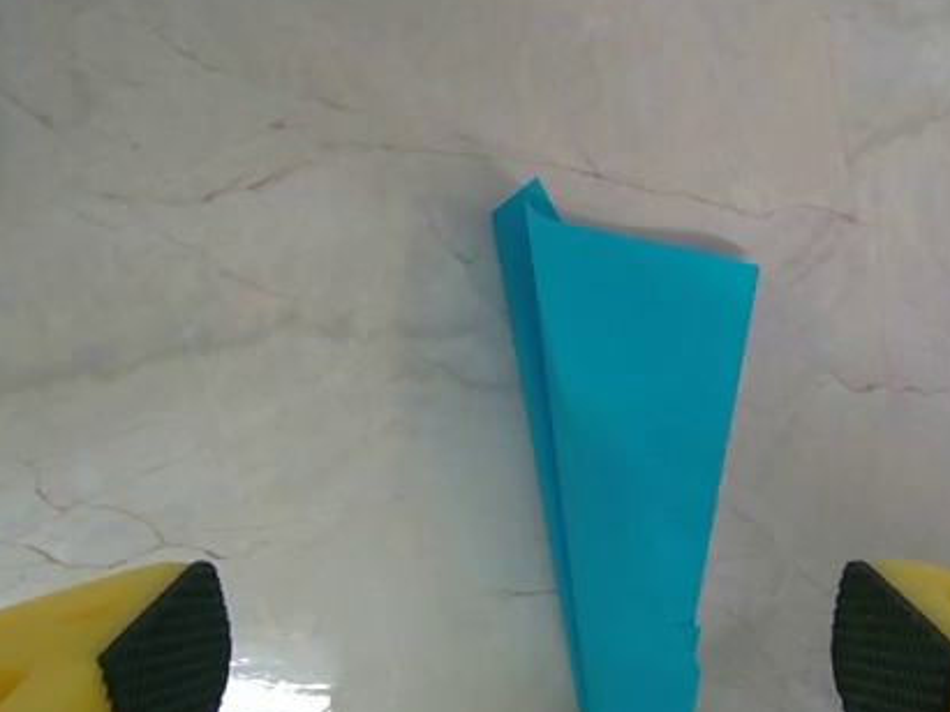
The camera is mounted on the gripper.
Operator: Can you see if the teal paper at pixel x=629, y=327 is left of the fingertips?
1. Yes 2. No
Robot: 2. No
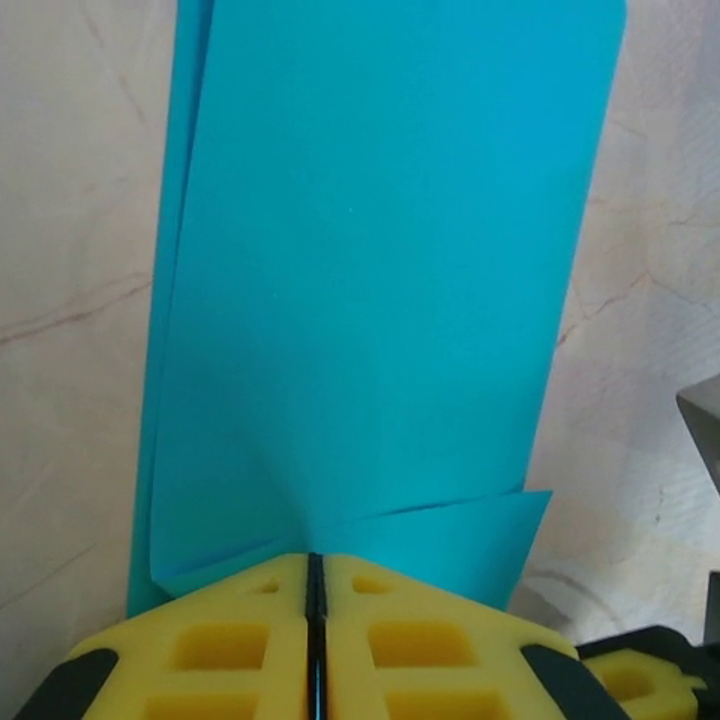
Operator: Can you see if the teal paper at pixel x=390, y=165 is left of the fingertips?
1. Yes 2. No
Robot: 2. No
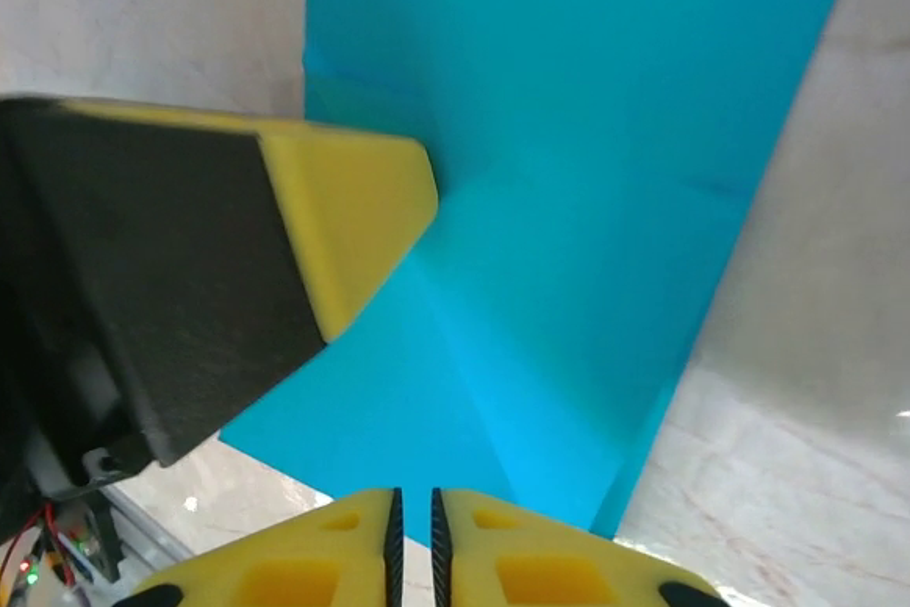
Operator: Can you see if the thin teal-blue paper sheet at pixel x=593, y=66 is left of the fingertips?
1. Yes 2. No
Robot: 2. No
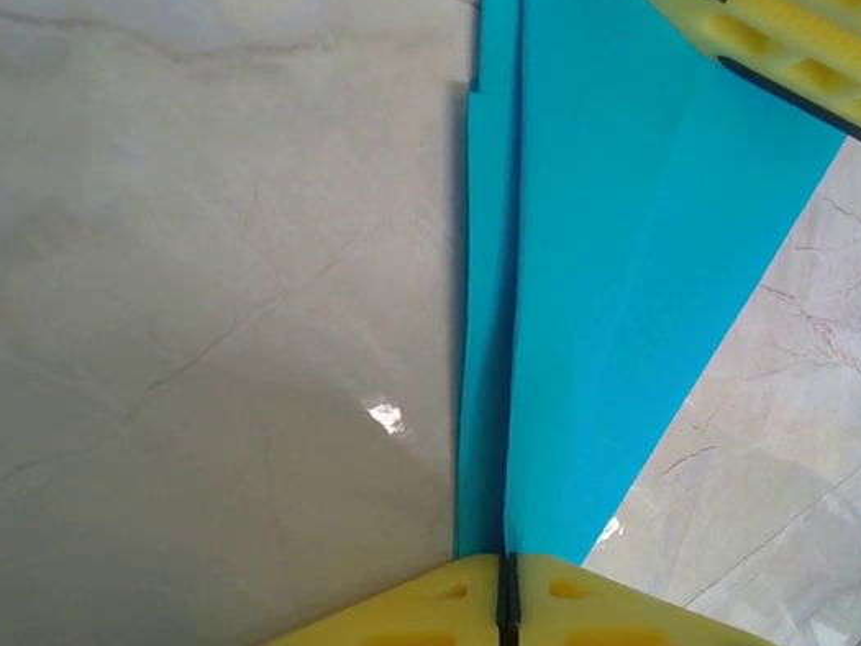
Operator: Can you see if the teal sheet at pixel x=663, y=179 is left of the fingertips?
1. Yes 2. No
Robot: 2. No
